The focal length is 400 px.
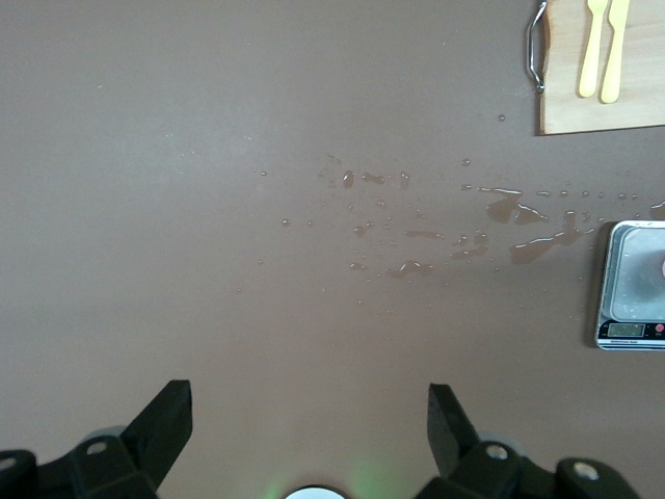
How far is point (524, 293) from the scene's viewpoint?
63.2cm

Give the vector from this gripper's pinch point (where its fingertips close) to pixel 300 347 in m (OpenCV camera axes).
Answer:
(-0.047, 0.091, 0.494)

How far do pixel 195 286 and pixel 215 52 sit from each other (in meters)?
0.349

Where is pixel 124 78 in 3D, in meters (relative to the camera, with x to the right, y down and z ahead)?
(-0.305, -0.253, 0.576)

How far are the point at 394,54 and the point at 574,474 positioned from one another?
576 mm

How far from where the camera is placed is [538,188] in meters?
0.597

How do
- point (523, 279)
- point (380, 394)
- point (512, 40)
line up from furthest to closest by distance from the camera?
point (380, 394) → point (523, 279) → point (512, 40)

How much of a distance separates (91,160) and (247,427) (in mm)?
498

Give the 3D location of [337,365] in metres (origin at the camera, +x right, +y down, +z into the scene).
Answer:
(0.002, 0.184, 0.664)

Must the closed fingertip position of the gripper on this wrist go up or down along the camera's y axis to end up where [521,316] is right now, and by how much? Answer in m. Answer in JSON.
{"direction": "down", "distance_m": 0.038}

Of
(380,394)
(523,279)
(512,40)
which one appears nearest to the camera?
(512,40)

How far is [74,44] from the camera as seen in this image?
0.568 metres

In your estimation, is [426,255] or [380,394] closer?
[426,255]

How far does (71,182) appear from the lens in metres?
0.609

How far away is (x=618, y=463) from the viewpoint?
69.0 cm

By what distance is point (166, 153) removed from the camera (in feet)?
1.960

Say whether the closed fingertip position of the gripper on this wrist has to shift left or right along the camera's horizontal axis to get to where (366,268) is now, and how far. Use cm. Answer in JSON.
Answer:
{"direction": "right", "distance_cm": 5.8}

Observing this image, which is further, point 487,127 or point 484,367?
point 484,367

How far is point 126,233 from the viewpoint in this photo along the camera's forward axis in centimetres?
62.4

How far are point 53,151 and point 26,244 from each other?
157mm

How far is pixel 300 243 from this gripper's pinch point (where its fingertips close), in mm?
466

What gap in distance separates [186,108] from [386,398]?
55.3 cm

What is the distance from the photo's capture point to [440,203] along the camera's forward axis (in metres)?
0.605

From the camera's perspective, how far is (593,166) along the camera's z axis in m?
0.589

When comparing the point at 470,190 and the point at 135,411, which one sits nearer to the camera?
the point at 470,190

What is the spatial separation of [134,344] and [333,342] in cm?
32.9

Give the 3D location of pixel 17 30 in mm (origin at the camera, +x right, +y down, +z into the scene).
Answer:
(-449, -315, 566)
